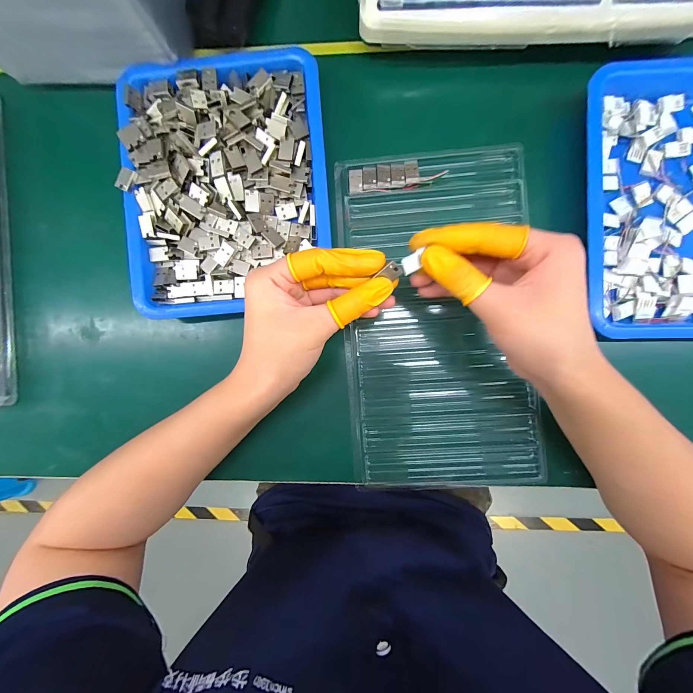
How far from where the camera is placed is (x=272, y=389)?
0.622 feet

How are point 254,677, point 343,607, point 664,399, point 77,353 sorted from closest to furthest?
point 254,677 < point 343,607 < point 77,353 < point 664,399

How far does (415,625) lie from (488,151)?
1.277 ft

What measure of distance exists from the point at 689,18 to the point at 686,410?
1.100 feet

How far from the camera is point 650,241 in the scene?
0.239m

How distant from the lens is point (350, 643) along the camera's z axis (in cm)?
20.4

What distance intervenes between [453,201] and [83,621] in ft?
1.322

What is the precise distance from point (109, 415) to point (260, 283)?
22.4 centimetres

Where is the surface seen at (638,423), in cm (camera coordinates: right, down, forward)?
(17.2, 4.5, 17.2)

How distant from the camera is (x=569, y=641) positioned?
79.5 cm

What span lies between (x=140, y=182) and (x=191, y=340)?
5.49 inches

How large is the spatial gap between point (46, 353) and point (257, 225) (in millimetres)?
247

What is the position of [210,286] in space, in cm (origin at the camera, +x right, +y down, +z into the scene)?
(-11.8, -5.3, 25.4)

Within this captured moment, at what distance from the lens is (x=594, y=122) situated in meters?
0.231

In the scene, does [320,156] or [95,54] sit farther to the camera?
[95,54]

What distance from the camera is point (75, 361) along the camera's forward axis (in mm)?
278

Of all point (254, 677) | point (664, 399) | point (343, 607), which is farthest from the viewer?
point (664, 399)

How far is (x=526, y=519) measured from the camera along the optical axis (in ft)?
3.206

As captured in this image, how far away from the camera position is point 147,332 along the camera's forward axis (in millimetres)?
276

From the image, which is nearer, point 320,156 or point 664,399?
point 320,156

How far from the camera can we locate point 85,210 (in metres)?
0.299

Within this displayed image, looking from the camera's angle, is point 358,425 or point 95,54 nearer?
point 358,425

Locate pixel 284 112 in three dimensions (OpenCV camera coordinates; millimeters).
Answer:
(-51, -195, 243)
